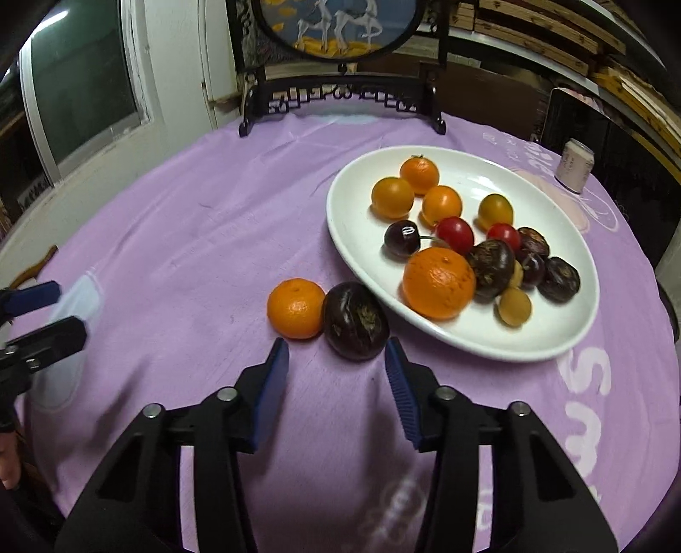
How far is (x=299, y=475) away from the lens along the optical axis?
0.349 ft

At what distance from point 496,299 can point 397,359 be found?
0.372 feet

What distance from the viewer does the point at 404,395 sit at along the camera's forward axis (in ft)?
0.286

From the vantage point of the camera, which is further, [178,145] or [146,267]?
[178,145]

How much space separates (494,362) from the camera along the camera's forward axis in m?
0.142

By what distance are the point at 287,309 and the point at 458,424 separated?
0.104 metres

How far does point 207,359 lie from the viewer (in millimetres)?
147

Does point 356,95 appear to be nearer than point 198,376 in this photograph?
No

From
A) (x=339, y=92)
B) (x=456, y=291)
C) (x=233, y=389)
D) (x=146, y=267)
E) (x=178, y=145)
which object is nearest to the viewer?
(x=233, y=389)

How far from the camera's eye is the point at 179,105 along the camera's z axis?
0.912m

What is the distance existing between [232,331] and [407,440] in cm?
12.7

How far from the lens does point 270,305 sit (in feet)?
0.485

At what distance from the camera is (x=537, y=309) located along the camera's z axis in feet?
0.522

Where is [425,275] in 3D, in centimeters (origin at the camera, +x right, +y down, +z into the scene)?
(5.0, -0.1, 14.2)

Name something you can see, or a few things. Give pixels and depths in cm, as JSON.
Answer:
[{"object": "worktop", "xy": [178, 238], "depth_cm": 22.2}, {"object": "orange", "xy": [295, 308], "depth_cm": 14.2}, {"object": "plate", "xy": [340, 238], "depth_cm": 16.6}]

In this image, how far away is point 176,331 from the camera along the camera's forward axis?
15.8 cm

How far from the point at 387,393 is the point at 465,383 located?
0.049 metres

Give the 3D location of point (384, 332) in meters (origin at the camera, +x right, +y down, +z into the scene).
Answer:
(0.027, 0.031, 0.145)
